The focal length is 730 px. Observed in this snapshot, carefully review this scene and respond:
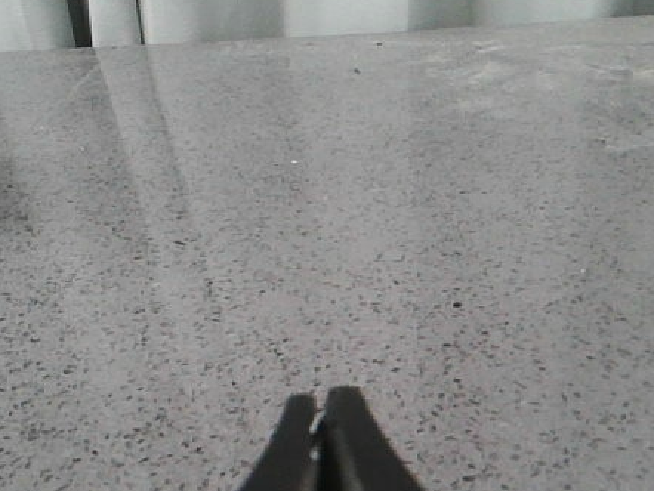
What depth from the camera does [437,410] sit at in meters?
0.22

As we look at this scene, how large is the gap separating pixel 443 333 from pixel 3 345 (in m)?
0.16

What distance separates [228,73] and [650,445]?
0.42m

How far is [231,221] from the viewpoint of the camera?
33.6 cm

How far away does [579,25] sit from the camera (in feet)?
1.98

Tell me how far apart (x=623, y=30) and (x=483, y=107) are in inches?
8.23

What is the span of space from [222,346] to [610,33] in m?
0.46

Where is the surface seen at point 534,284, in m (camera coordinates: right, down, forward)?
(0.079, 0.015, 0.277)

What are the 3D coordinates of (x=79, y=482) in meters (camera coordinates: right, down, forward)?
(-0.069, 0.066, 0.203)

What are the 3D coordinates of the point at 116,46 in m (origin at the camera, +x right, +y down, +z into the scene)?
(-0.181, -0.171, 0.628)

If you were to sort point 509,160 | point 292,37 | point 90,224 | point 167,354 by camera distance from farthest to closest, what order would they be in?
point 292,37
point 509,160
point 90,224
point 167,354

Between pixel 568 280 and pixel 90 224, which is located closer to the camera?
pixel 568 280

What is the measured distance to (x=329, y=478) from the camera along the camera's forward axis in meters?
0.09

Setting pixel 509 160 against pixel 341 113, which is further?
pixel 341 113

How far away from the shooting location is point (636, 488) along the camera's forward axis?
0.629 feet

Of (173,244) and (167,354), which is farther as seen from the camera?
(173,244)

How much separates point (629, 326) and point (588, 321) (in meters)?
0.01

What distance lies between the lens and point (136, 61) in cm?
58.0

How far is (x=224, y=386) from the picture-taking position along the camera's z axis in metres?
0.23

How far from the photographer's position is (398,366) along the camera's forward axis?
0.785ft

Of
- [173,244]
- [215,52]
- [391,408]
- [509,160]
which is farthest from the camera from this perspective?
[215,52]

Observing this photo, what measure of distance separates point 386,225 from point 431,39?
32.1cm

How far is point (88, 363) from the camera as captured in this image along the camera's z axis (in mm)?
249
